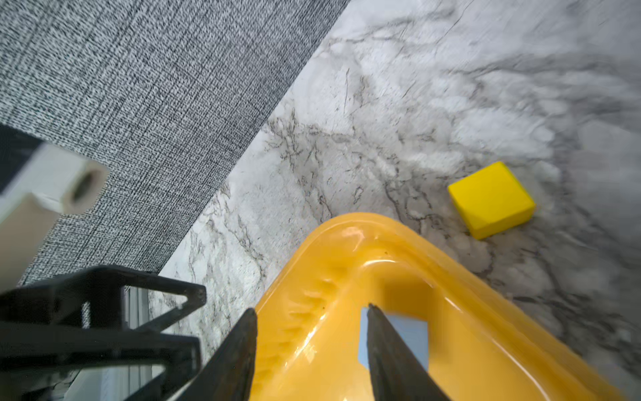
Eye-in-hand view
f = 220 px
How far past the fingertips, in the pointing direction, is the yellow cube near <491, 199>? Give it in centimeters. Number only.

5.3

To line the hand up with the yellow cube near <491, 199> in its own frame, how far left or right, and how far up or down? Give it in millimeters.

right: 102, then up: 28

